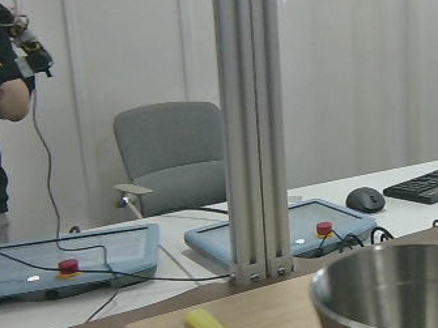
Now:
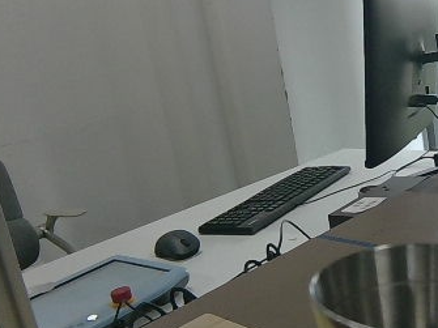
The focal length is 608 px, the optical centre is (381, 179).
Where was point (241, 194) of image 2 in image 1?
[419, 168]
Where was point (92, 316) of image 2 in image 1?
[300, 240]
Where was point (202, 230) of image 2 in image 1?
[386, 192]
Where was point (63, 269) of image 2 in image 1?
hidden
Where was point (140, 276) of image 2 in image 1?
[337, 218]
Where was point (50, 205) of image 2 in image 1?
hidden
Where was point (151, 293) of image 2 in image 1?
[346, 232]
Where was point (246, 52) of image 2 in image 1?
out of view
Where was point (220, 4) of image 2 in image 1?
out of view
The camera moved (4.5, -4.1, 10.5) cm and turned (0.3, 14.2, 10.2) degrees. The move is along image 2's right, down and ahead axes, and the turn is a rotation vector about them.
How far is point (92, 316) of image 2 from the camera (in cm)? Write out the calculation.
In image 1: (300, 240)
Lens distortion: small
Corrected for the turn = (300, 240) rotated by (-0.3, -14.2, -10.2) degrees = (152, 276)
Disparity in x = 152 - 92 = 60 px
Pixels from centre = 152 - 381 = -229 px
Depth = (focal length * move right - pixels from centre * move ahead) / disparity = (608 * 4.5 - (-229) * 10.5) / 60 = (2736 - (-2404.5)) / 60 = 5140.5 / 60 = 85.7 cm
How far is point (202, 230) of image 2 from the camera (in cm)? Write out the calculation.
In image 1: (386, 192)
Lens distortion: small
Corrected for the turn = (386, 192) rotated by (-0.3, -14.2, -10.2) degrees = (236, 208)
Disparity in x = 236 - 202 = 34 px
Pixels from centre = 236 - 381 = -145 px
Depth = (focal length * move right - pixels from centre * move ahead) / disparity = (608 * 4.5 - (-145) * 10.5) / 34 = (2736 - (-1522.5)) / 34 = 4258.5 / 34 = 125.2 cm
